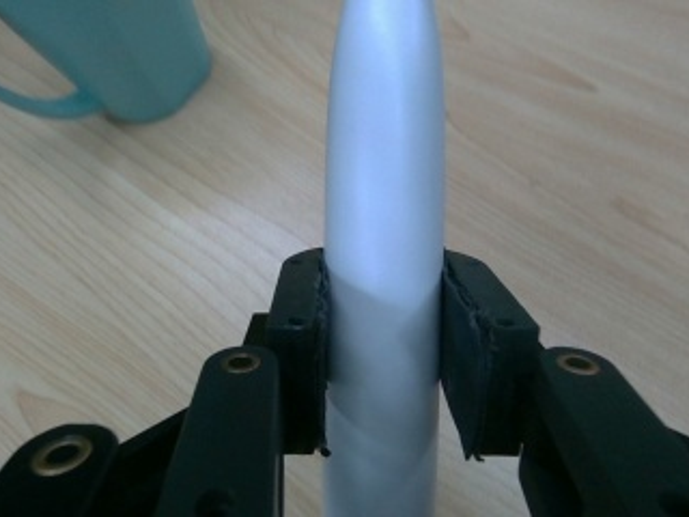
Is the toothbrush seen at 384,175 more than 0.2 meters from where the picture was taken? Reply YES or NO.
NO

Range to the mug seen at 115,52?
Around 0.218 meters

Is point 601,100 nearer the camera than point 571,408 is? Reply YES or NO.
NO

